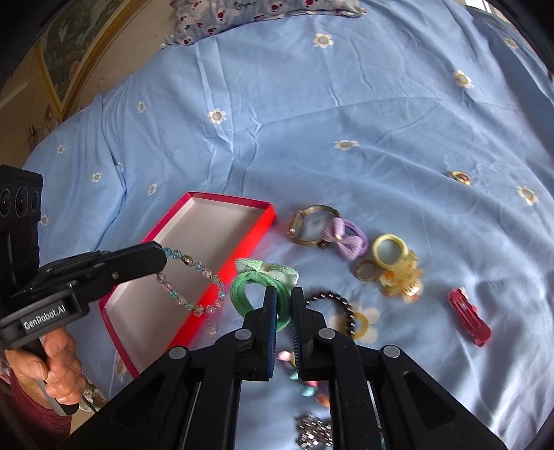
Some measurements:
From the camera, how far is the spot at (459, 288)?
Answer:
Roughly 13.2 cm.
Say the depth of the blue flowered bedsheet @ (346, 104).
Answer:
Estimated at 36.8 cm.
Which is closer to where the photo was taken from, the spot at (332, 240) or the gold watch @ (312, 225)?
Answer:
The spot at (332, 240), it seems.
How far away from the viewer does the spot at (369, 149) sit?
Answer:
Around 30.9 cm.
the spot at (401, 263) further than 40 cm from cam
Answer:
No
